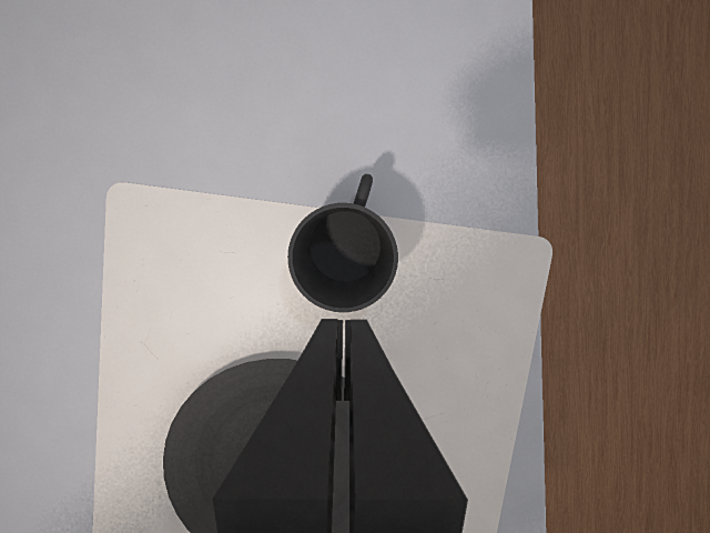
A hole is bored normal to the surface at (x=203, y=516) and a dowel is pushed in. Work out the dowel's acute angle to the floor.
76 deg
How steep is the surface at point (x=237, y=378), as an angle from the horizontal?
14 deg
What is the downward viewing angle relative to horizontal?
81 deg
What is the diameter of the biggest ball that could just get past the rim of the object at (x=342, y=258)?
78 millimetres
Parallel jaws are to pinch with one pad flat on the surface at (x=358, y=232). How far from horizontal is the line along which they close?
90 deg
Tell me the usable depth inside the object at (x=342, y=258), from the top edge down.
90 millimetres
